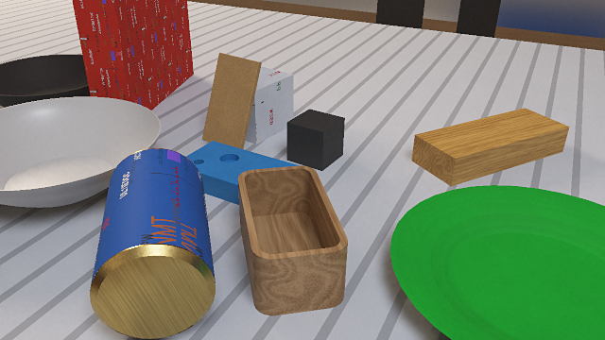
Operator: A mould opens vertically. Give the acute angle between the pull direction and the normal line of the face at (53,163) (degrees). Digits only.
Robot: 1
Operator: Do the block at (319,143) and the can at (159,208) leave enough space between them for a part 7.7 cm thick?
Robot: yes
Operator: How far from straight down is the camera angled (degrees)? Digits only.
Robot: 61
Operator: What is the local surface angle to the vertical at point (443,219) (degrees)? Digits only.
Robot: 69
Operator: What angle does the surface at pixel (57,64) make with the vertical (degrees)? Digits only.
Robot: 36
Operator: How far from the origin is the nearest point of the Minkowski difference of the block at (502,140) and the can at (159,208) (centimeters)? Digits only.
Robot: 20.5
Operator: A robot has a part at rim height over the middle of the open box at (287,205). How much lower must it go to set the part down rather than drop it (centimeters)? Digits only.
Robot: 3.9
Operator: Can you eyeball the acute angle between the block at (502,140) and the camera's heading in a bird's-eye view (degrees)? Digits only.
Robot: 61
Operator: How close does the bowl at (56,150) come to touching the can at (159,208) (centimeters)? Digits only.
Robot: 1.1
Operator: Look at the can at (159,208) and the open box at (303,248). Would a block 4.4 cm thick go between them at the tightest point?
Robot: no
